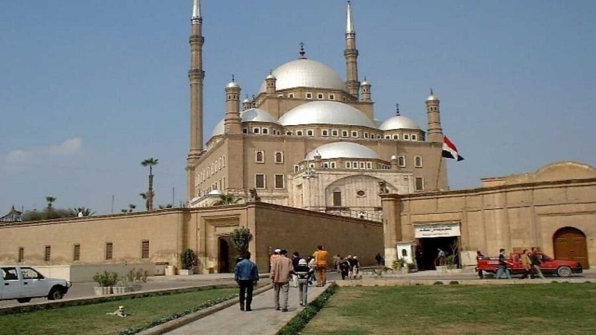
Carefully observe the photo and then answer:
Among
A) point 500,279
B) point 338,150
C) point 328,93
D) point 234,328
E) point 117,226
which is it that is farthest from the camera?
point 328,93

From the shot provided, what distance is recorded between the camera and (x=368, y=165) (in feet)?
178

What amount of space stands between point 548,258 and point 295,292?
1005cm

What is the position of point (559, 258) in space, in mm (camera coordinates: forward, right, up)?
(24812, 10248, -3560)

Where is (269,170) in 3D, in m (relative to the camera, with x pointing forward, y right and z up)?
(57.56, -2.62, -0.27)

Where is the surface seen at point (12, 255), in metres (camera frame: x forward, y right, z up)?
(39.66, -17.90, -5.50)

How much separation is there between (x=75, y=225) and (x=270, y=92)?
3536cm

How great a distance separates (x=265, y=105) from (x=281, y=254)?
55107 millimetres

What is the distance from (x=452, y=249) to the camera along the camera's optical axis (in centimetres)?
2784

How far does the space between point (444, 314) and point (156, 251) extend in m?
23.7

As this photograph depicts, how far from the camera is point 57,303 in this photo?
13445 mm

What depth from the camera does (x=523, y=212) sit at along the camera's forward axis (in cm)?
2544

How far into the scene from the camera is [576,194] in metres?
24.7

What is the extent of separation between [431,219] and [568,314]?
1739 centimetres

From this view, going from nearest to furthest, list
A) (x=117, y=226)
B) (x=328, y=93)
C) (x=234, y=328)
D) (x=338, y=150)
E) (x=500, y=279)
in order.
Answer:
(x=234, y=328) < (x=500, y=279) < (x=117, y=226) < (x=338, y=150) < (x=328, y=93)

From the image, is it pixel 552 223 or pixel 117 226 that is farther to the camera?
pixel 117 226

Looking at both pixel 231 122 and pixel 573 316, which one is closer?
pixel 573 316

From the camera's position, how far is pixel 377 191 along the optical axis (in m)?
52.3

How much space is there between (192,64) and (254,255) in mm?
39319

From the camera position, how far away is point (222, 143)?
58.4 metres

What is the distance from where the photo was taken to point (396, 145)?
208 ft

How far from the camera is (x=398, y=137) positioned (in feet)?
214
